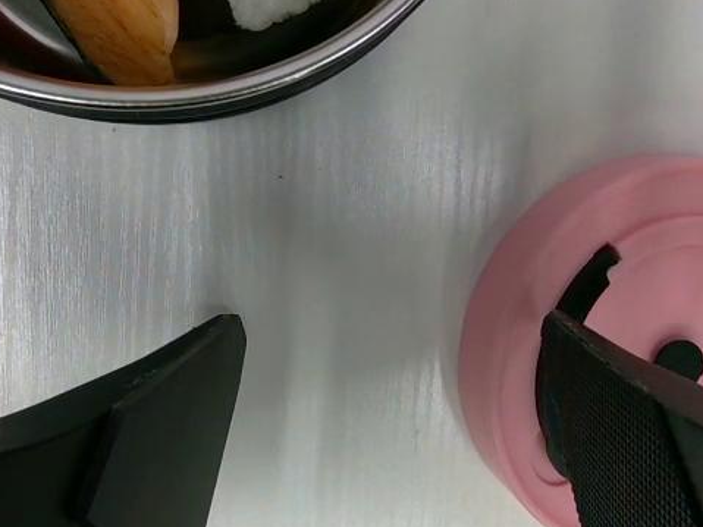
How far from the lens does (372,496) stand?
0.172 metres

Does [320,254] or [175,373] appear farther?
[320,254]

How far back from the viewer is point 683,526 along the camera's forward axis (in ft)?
0.241

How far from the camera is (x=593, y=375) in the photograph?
10.7 cm

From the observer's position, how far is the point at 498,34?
15.2 centimetres

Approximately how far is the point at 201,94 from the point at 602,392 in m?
0.085

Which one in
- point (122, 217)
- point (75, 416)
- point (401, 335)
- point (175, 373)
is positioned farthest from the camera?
point (401, 335)

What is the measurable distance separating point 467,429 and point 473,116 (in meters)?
0.093

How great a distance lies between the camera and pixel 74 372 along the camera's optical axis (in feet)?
0.489

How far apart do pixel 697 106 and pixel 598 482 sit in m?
0.123

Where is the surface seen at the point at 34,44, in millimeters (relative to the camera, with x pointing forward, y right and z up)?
(125, -68, 47)

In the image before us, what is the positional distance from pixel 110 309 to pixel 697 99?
0.178 meters

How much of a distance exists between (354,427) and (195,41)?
11.0cm

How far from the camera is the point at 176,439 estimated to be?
109 millimetres

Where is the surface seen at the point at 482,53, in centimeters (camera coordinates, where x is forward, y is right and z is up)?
(15.2, 3.5, 5.7)

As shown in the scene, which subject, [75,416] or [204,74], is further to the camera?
[204,74]

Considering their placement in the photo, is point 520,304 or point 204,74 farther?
point 520,304

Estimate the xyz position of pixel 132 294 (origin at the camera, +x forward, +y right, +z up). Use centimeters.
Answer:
(14.8, -5.5, -0.8)

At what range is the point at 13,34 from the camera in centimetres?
12.3

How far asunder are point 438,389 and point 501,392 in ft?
0.071

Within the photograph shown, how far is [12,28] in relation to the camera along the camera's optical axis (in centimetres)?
12.4

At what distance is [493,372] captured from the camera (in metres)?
0.153

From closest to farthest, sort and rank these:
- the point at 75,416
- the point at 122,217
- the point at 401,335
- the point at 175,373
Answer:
the point at 75,416 < the point at 175,373 < the point at 122,217 < the point at 401,335
